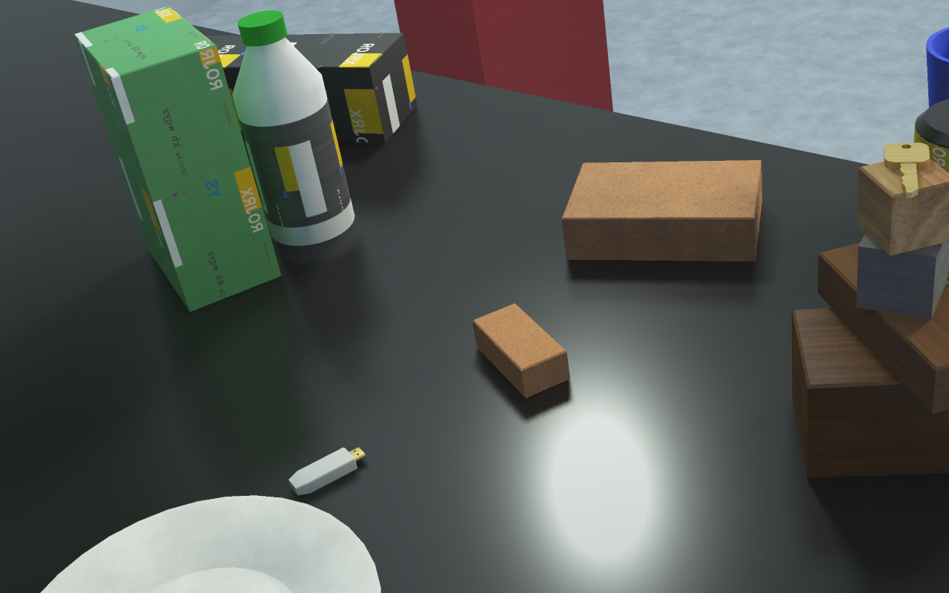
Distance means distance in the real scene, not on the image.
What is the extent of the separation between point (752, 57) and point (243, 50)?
2.438 meters

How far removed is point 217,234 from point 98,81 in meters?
0.121

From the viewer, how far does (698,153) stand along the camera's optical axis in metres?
0.847

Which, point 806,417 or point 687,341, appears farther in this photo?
point 687,341

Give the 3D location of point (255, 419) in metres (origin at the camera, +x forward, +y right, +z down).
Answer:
(0.659, -0.124, 0.069)

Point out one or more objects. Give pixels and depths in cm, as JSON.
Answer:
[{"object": "box", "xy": [521, 350], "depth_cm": 64.2}]

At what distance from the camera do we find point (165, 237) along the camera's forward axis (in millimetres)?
736

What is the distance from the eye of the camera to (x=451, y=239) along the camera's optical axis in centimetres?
79.6

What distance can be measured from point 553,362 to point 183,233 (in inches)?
10.32

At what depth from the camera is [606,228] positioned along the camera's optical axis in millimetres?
730

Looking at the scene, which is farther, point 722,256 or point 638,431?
point 722,256

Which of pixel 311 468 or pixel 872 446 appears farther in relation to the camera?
pixel 311 468

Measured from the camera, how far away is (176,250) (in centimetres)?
74.3

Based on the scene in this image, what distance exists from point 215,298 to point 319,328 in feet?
0.289

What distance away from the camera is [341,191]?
0.818m

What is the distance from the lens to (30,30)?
1346mm

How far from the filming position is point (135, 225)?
88.6cm

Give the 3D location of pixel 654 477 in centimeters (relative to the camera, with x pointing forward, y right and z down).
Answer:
(57.1, 8.8, 8.9)
